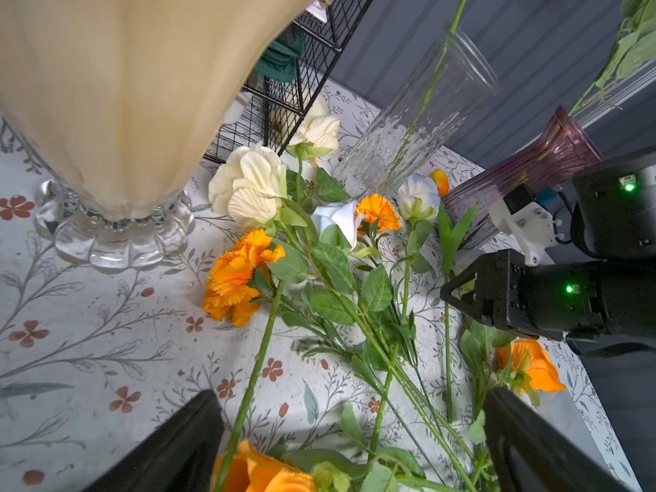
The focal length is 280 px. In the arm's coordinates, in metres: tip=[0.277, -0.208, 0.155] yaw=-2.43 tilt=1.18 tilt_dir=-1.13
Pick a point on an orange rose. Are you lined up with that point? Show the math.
Orange rose: pixel (255, 472)
Spot straight below the gripper: (238, 430)
Gap right in the picture ≈ -0.002 m
Gap up in the picture ≈ -0.021 m
Picture right, in the arm's axes = (cos(yaw), sin(yaw)) = (cos(-2.43), sin(-2.43)) = (-0.757, -0.653)
Picture up, in the arm's axes = (-sin(yaw), cos(yaw)) = (0.653, -0.757)
Move = gap right × picture right + gap up × picture up = -0.002 × (-0.757, -0.653) + (-0.021) × (0.653, -0.757) = (-0.012, 0.017) m
Target = tip + move = (0.277, -0.208) + (-0.012, 0.017) = (0.265, -0.191) m
Distance to move = √((-0.012)² + 0.017²) = 0.021 m
Lined up (within 0.02 m)? 0.021 ≥ 0.02, so no
